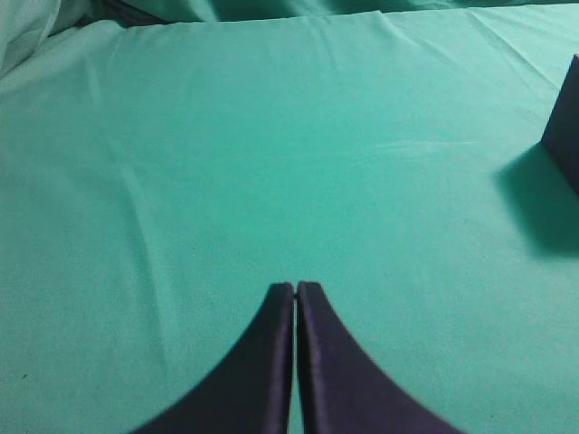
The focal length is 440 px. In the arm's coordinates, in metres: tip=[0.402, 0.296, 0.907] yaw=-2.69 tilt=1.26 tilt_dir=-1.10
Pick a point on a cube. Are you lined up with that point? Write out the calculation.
Cube: pixel (565, 126)
Spot straight below the gripper: below the picture
Gap right in the picture ≈ 0.208 m
Gap up in the picture ≈ 0.239 m
Picture right, in the arm's axes = (cos(yaw), sin(yaw)) = (cos(-2.69), sin(-2.69)) = (-0.900, -0.436)
Picture up, in the arm's axes = (-sin(yaw), cos(yaw)) = (0.436, -0.900)
Move = gap right * picture right + gap up * picture up = 0.208 * (-0.900, -0.436) + 0.239 * (0.436, -0.900) = (-0.083, -0.306) m
Target = tip + move = (0.402, 0.296) + (-0.083, -0.306) = (0.319, -0.010) m
Length of the move = sqrt((-0.083)^2 + (-0.306)^2) = 0.317 m
Lined up (within 0.02 m)? 0.317 >= 0.02, so no
